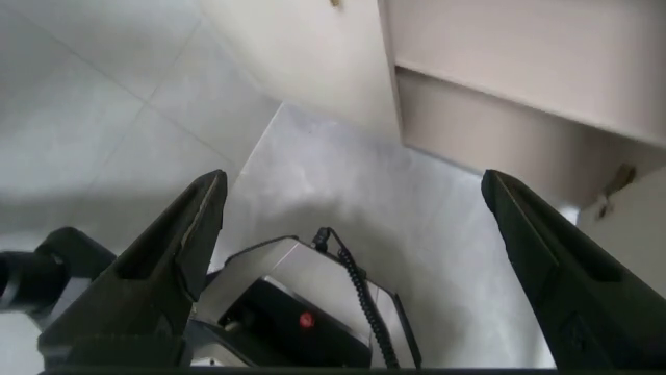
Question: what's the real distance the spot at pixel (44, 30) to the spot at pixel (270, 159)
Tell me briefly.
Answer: Around 57.3 cm, point to point.

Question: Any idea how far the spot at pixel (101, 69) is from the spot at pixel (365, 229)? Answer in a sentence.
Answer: They're about 63.5 cm apart.

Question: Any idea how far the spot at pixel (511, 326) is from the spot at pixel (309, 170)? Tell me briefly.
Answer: About 60.3 cm apart.

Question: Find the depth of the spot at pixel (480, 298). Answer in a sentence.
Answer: It's roughly 75.0 cm from the lens.

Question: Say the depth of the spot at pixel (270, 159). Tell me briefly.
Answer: Approximately 98.1 cm.

